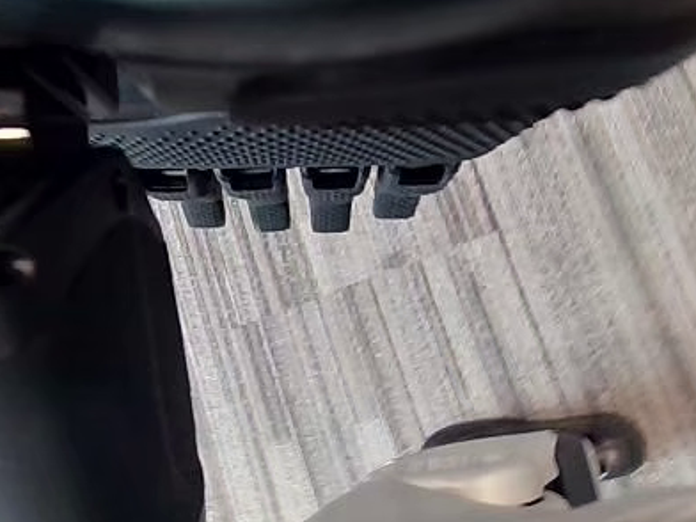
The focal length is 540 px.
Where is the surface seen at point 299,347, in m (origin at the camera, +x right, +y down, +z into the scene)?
(-0.054, 0.099, 0.606)

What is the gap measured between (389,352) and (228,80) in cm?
54.7

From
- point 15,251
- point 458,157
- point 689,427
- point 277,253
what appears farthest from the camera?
point 277,253

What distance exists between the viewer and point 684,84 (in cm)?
54.9

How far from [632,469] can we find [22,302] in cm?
57.7

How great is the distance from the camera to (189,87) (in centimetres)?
4.7

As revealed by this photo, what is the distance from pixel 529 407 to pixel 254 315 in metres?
0.308

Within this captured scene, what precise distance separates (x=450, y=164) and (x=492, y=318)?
0.481 m

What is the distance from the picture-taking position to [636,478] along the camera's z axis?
1.665 feet

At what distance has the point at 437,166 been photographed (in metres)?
0.103

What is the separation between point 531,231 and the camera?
22.05 inches

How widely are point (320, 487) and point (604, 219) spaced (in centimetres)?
39.5

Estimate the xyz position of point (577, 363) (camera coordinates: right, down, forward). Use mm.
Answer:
(215, 98, 532)

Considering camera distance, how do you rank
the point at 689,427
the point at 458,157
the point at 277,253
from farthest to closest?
the point at 277,253 → the point at 689,427 → the point at 458,157

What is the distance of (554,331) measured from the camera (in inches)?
21.31

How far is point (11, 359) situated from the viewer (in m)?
0.039

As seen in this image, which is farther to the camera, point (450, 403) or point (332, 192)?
point (450, 403)

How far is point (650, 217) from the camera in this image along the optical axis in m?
0.538

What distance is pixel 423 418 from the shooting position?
22.03 inches

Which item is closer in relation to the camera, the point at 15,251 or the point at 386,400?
the point at 15,251

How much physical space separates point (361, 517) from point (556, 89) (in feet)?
0.287

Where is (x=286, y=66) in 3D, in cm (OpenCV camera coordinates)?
(-0.5, -1.6, 4.6)
